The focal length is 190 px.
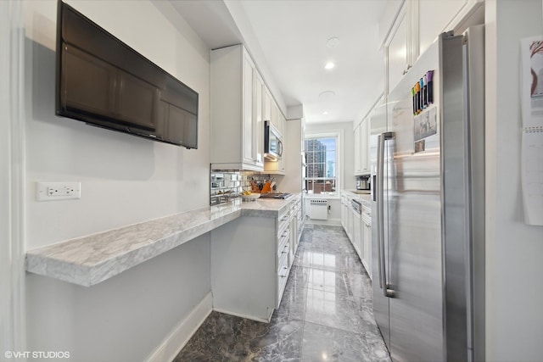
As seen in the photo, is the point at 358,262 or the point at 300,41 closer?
the point at 300,41

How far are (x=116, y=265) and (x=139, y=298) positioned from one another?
2.27 ft

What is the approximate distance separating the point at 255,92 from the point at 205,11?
2.73 feet

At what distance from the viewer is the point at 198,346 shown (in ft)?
4.71

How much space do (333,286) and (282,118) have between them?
2.91 m

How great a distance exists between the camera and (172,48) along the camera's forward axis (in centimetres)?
145

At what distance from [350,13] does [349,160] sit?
3.64 metres

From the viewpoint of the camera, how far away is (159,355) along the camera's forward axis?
4.12 feet

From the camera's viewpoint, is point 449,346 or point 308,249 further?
point 308,249

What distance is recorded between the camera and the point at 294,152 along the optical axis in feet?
13.2

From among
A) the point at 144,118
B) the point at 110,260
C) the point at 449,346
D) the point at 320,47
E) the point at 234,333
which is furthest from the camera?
the point at 320,47

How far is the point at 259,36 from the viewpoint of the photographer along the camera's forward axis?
83.1 inches

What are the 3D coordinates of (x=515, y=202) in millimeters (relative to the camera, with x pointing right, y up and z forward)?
(874, -76, 681)

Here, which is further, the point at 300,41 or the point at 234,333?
the point at 300,41

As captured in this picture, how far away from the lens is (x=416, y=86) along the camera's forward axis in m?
0.95

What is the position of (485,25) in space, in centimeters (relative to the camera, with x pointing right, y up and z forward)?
(80, 59, 71)

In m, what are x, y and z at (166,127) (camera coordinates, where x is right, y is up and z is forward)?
(-0.67, 0.34, 1.22)

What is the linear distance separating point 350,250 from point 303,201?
4.78ft

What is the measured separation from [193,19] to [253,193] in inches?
75.4

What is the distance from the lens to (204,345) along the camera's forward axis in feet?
4.73

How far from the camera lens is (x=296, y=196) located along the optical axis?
309 centimetres

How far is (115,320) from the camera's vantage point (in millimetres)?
1034

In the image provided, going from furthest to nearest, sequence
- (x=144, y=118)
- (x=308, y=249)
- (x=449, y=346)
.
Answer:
(x=308, y=249), (x=144, y=118), (x=449, y=346)
